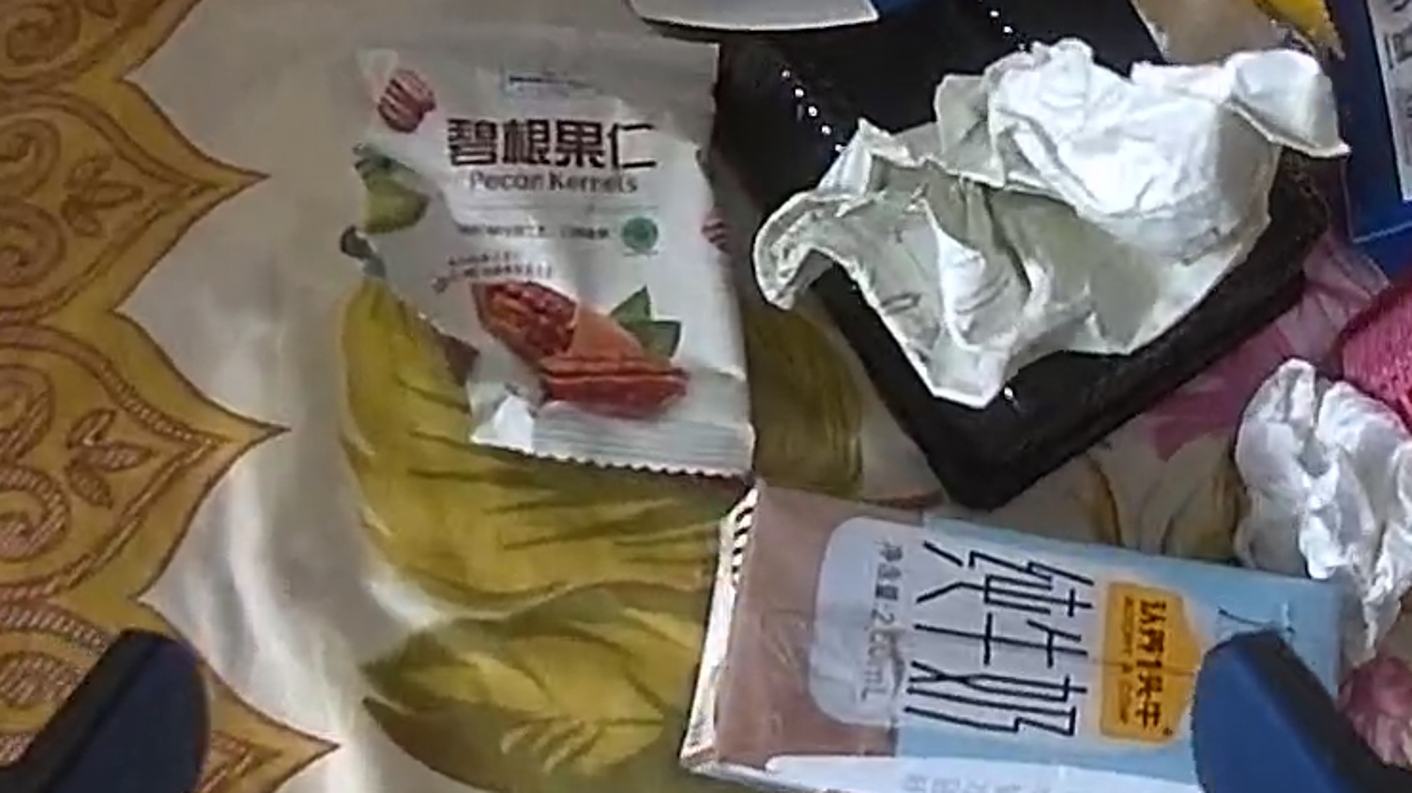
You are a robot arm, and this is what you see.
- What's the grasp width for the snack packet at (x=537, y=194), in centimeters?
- Approximately 6.6 centimeters.
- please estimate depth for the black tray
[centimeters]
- Approximately 23.5 centimeters.
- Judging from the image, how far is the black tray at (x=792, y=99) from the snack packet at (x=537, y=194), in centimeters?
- Approximately 5.5 centimeters.
